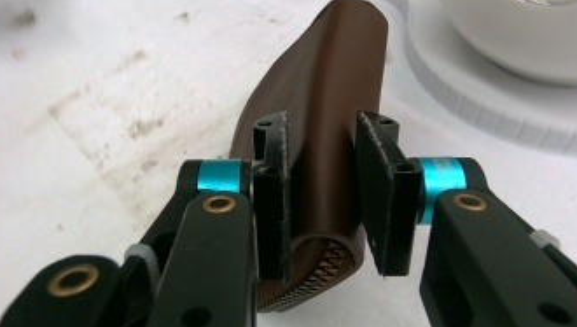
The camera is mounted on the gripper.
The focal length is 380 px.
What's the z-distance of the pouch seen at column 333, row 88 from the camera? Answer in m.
Approximately 0.125 meters
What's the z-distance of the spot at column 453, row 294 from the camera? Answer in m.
Approximately 0.072 meters
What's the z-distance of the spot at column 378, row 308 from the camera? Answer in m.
Approximately 0.147 meters
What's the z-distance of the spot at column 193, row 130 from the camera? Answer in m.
Approximately 0.222 meters
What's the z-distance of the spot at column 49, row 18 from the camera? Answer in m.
Approximately 0.334 meters
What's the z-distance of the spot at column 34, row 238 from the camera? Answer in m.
Approximately 0.194 meters
